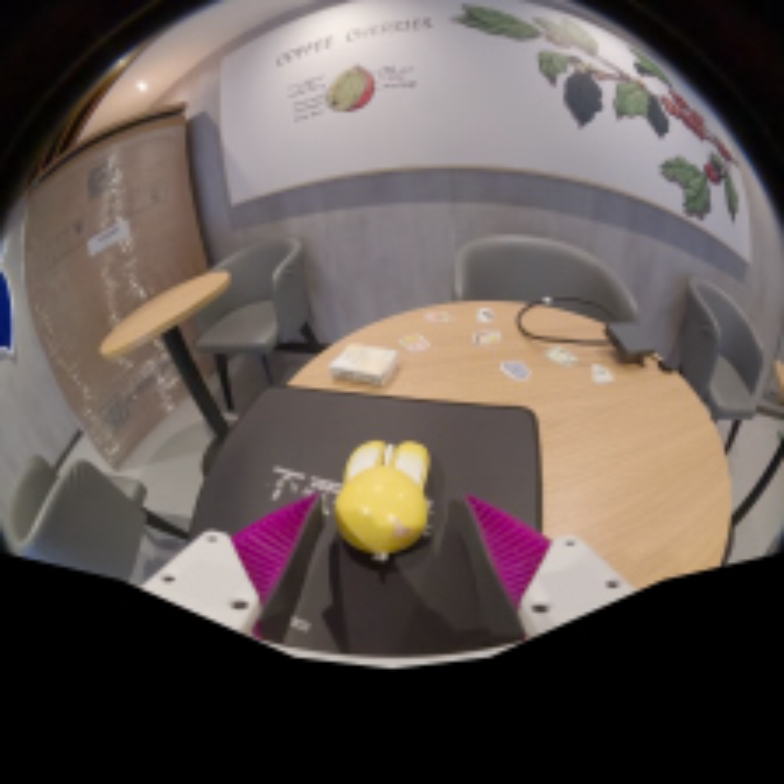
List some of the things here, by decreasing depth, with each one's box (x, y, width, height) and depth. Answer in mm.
gray chair: [192, 238, 130, 172], 1531 mm
gray chair: [452, 234, 185, 88], 979 mm
small sticker: [399, 332, 31, 18], 396 mm
small sticker: [472, 329, 28, 17], 388 mm
small sticker: [546, 346, 32, 22], 345 mm
small sticker: [500, 360, 32, 22], 331 mm
small sticker: [592, 364, 24, 21], 311 mm
black power adapter: [606, 322, 48, 42], 303 mm
yellow toy: [336, 441, 94, 119], 172 mm
black mat: [192, 388, 350, 266], 157 mm

